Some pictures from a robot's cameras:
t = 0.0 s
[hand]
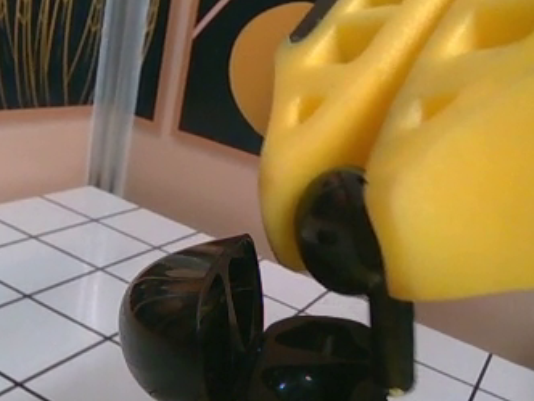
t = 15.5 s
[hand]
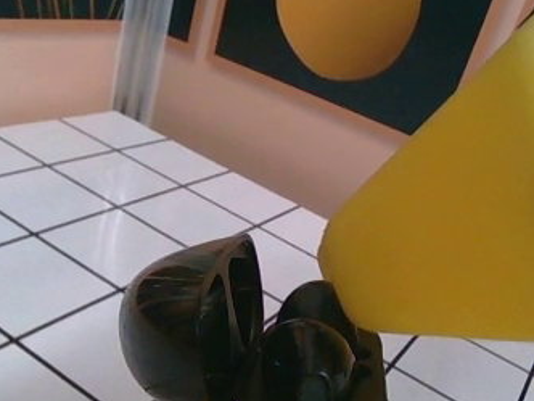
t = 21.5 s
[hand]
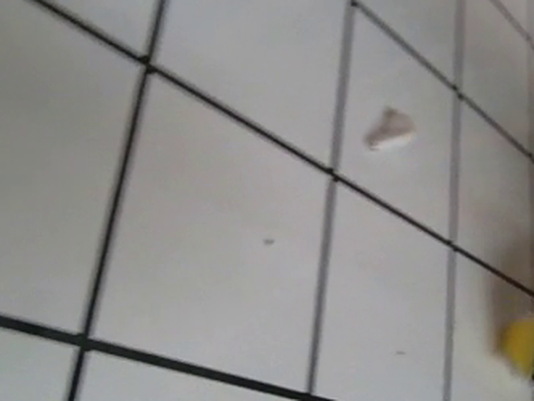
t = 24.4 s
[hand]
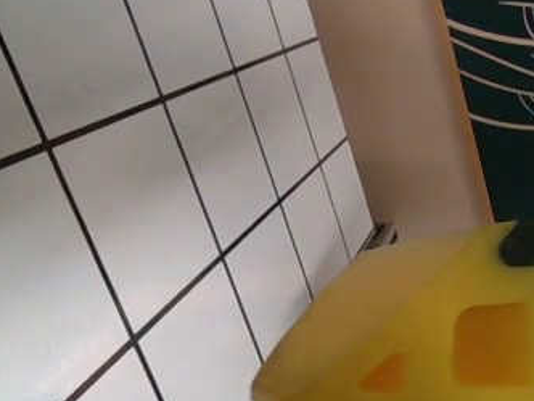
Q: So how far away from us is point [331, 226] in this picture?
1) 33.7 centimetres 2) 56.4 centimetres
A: 2
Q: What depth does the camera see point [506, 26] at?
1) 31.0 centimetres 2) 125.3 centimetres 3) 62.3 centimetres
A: 3
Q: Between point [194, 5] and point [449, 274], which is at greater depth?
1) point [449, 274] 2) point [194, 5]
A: 2
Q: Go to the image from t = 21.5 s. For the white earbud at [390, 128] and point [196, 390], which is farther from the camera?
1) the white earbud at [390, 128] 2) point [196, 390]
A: 1
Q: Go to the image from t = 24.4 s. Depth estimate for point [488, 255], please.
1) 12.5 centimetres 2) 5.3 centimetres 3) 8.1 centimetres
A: 3
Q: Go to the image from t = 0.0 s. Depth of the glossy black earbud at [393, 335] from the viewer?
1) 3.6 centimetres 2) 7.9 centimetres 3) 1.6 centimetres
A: 2
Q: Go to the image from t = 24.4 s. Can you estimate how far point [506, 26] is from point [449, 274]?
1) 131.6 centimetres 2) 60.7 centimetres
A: 2
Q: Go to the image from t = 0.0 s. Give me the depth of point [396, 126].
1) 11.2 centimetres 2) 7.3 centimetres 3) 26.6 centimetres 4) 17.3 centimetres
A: 2
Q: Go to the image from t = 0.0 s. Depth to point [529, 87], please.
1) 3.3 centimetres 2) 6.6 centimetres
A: 2
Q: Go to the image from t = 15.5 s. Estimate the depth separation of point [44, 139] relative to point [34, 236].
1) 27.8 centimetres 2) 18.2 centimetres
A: 2
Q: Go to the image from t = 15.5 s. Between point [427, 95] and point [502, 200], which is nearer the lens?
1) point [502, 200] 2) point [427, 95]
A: 1
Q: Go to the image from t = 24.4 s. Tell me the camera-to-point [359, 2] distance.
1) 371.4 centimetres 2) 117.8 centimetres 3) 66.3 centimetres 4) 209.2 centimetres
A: 3
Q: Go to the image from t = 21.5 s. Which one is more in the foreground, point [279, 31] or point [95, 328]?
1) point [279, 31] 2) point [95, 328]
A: 2
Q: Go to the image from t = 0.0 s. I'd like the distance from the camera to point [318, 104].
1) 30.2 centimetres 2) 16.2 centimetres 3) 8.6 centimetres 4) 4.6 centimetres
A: 3
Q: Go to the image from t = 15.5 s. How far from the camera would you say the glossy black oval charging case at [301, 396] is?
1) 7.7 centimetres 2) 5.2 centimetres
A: 1
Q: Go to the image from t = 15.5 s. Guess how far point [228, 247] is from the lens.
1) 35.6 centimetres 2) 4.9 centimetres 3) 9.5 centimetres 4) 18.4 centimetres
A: 3
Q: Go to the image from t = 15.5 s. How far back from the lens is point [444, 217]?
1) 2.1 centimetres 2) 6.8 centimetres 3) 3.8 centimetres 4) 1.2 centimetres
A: 2
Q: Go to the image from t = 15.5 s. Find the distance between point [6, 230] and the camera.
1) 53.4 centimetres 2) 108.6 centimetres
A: 1
